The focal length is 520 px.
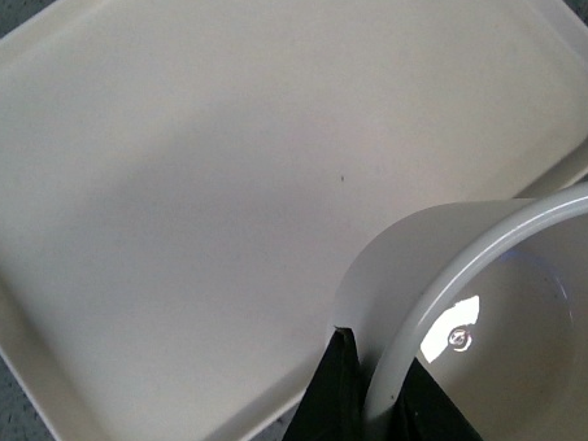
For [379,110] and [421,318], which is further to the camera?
[379,110]

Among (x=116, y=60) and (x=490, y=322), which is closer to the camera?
(x=490, y=322)

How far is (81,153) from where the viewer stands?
10.03 inches

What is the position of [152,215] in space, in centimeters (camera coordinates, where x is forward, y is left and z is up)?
(24.6, 6.6, 0.2)

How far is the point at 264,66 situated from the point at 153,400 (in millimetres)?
165

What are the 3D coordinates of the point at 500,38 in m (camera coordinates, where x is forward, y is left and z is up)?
(0.255, -0.103, 0.090)

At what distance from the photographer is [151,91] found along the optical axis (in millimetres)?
259

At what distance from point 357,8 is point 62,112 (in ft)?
0.508

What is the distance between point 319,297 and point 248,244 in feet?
0.134

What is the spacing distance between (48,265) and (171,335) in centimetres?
6.8

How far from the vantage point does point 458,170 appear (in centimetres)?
24.1

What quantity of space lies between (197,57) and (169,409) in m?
0.168

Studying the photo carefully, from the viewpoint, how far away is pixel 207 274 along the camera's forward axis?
23.9cm

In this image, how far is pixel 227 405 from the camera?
0.225 metres

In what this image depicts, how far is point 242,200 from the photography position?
0.803ft

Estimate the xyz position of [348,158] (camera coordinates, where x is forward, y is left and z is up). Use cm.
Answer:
(24.5, -2.6, 2.9)

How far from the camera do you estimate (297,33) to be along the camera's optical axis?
261 millimetres

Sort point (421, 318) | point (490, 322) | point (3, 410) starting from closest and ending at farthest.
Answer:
1. point (421, 318)
2. point (490, 322)
3. point (3, 410)

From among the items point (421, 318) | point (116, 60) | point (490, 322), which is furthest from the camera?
point (116, 60)

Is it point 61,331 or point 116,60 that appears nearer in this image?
point 61,331

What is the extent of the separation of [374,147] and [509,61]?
81 mm

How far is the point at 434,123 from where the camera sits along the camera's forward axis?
0.811ft

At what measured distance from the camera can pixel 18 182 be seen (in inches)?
9.97
